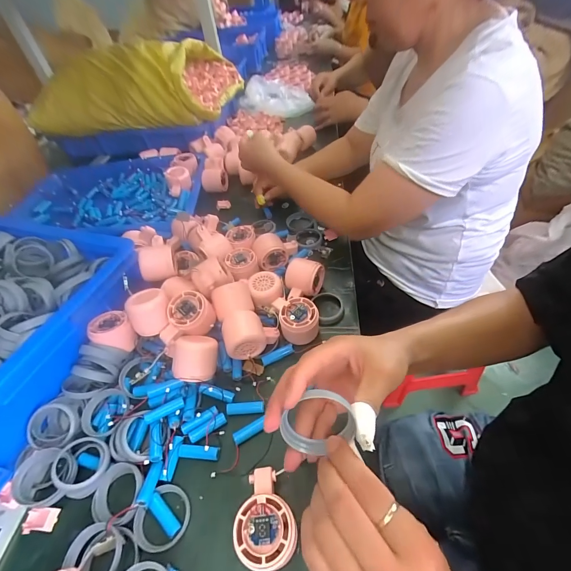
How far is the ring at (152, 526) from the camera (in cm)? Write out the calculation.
Edges: (162, 484), (162, 552)
Actual size: about 7.5 cm
Size in the image = 552 - 484 = 68 px
Focal length: about 310 px
Depth = focal length * actual size / size in the image = 310 * 7.5 / 68 = 34.2 cm
